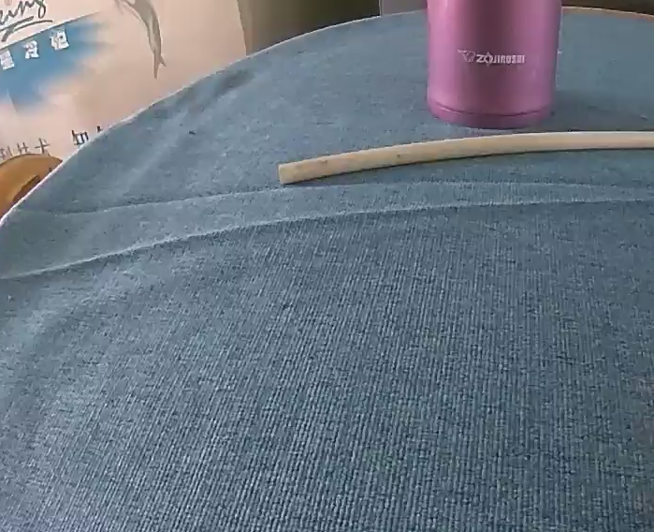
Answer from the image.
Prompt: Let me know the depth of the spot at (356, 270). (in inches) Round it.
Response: around 7 in

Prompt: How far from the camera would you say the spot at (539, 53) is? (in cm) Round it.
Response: around 24 cm

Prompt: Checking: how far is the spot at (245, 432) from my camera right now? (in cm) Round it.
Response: around 13 cm

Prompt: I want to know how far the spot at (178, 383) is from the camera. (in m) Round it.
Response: around 0.14 m

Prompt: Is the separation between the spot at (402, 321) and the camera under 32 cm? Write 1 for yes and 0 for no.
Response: 1

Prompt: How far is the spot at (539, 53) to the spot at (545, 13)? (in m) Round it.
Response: around 0.02 m

